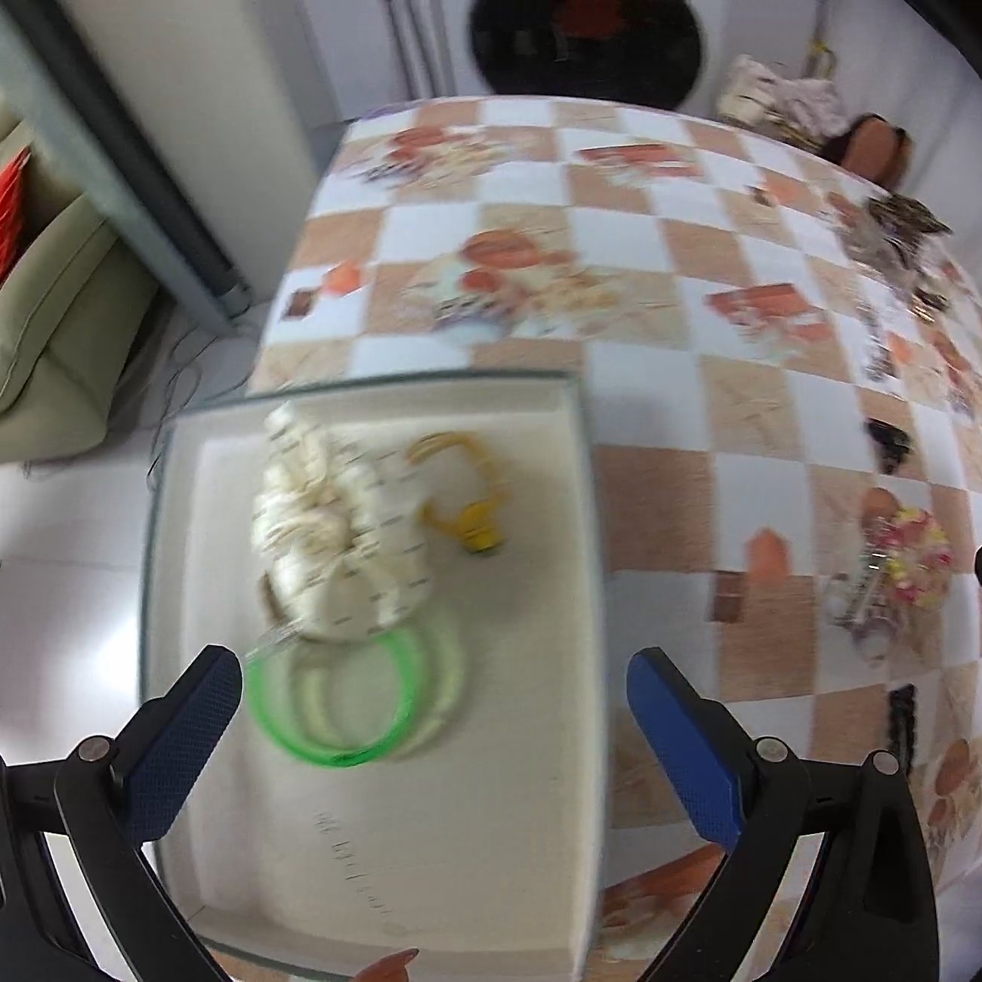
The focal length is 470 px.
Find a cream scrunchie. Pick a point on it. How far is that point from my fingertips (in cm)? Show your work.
Where the fingertips would meet: pixel (433, 638), depth ~ 13.1 cm
Cream scrunchie: pixel (338, 533), depth ~ 18.1 cm
Ahead = object depth - fingertip depth = 18.1 - 13.1 = 5.0 cm
Right of the fingertips ~ -3.7 cm
Down from the fingertips ~ -2.8 cm
Straight-line distance = sqrt(ahead**2 + right**2 + down**2) = sqrt(5.0**2 + (-3.7)**2 + (-2.8)**2) = 6.8 cm
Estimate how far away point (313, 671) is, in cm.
20.4
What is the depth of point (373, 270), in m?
0.271
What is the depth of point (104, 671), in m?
0.809
